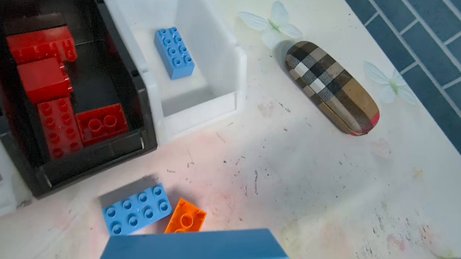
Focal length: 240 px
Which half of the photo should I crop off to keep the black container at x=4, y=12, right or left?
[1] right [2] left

1

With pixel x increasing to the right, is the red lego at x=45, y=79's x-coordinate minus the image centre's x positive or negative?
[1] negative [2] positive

1

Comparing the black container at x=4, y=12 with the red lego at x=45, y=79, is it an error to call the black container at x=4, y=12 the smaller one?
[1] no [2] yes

2

